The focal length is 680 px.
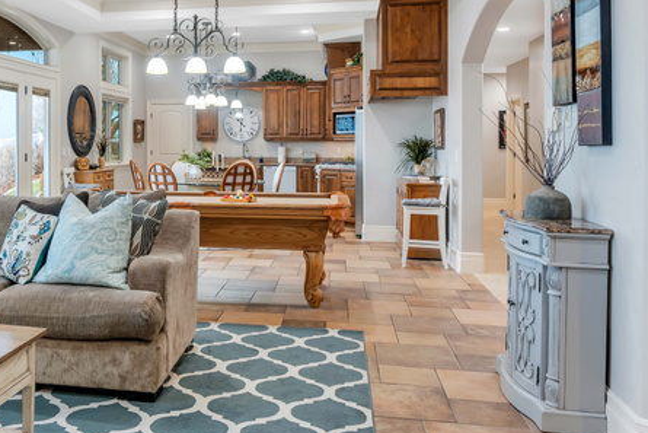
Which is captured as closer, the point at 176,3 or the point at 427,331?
the point at 427,331

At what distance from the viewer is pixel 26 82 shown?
720cm

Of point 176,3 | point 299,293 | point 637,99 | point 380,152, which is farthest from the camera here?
point 380,152

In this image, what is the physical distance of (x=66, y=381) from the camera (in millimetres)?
3063

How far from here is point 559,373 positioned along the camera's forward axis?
3105mm

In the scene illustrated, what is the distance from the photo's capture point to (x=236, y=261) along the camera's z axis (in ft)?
23.8

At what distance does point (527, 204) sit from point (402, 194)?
4406 millimetres

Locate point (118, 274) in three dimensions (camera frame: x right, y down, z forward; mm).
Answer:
(-1018, 289, 3247)

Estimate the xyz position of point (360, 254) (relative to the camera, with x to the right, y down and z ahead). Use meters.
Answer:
(0.32, 0.40, 7.71)

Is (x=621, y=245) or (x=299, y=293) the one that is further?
(x=299, y=293)

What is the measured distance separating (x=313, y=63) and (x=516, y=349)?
9044mm

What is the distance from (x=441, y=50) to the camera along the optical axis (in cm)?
717

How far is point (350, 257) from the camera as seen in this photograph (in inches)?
295

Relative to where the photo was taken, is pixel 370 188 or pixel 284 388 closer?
pixel 284 388

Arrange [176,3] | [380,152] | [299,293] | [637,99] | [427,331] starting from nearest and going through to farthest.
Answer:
[637,99] → [427,331] → [299,293] → [176,3] → [380,152]

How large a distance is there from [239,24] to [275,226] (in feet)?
13.9

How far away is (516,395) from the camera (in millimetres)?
3377

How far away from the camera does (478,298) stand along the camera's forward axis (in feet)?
18.6

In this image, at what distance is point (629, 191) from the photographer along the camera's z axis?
2.90m

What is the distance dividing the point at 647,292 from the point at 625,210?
33cm

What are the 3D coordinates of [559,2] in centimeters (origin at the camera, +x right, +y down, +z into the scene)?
(107, -103, 352)

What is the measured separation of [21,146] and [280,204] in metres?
3.87

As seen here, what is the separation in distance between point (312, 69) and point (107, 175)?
14.2 ft
